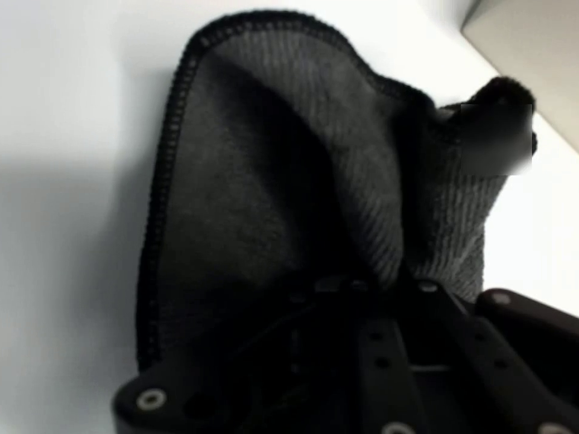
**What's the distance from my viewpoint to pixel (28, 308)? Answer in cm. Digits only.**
14.1

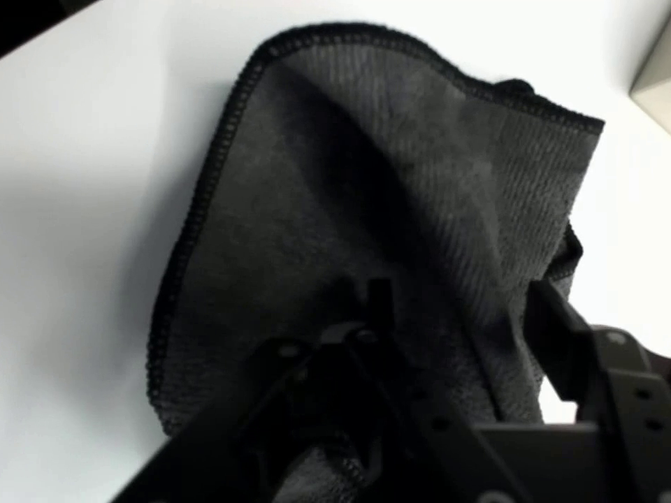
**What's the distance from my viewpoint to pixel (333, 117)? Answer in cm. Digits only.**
15.5

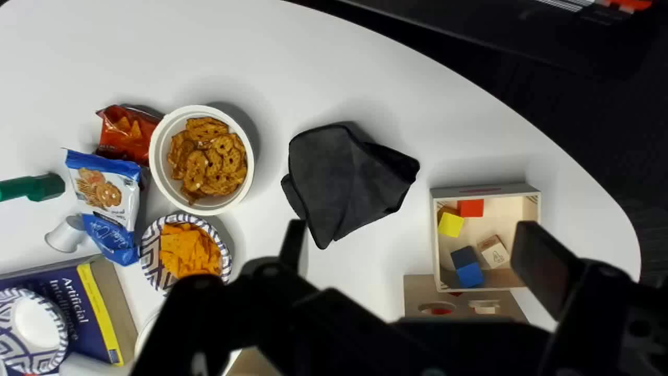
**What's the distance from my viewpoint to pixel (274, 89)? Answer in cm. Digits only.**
55.9

